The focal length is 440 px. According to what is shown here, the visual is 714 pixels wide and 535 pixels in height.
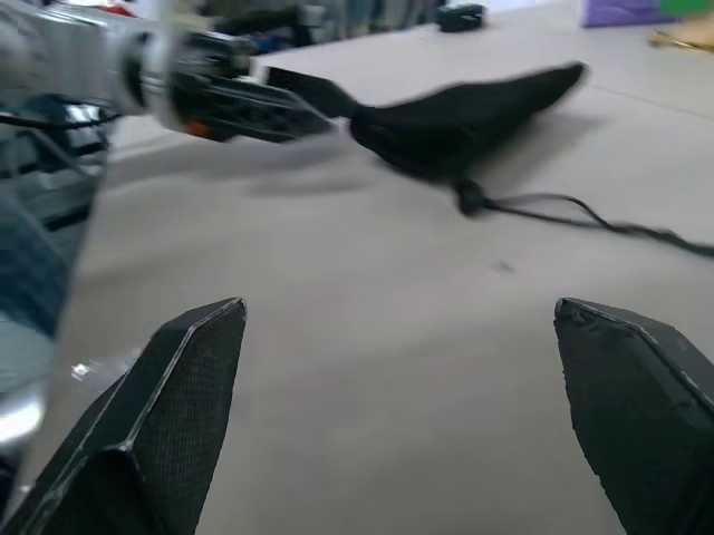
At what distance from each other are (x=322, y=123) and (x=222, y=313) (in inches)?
7.84

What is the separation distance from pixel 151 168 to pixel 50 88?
78mm

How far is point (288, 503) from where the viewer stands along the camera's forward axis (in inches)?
3.60

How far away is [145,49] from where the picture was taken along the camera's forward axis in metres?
0.259

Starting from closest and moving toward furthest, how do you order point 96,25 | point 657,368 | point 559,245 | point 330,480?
1. point 657,368
2. point 330,480
3. point 559,245
4. point 96,25

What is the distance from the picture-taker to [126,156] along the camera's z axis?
0.362 meters

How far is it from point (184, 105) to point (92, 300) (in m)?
0.126

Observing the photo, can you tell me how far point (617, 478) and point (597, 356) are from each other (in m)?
0.020

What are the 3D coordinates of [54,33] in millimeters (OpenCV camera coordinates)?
(-179, -139, 258)

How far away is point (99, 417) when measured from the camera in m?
0.059

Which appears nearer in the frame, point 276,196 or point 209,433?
point 209,433

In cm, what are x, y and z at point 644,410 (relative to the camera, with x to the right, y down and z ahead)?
(4.4, 2.2, 6.7)

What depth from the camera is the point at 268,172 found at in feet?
0.951

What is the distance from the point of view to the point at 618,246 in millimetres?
176

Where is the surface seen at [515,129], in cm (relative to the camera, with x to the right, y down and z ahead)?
(9.5, -8.1, 26.0)

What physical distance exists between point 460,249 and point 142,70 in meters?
0.217

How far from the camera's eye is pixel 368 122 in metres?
0.267

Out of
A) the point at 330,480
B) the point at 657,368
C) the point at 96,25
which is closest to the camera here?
the point at 657,368

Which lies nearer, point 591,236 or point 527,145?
point 591,236

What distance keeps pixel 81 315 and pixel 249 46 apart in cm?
19.9

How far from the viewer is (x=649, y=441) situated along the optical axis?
0.065 meters

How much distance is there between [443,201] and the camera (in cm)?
22.9

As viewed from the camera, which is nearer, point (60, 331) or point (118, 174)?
point (60, 331)
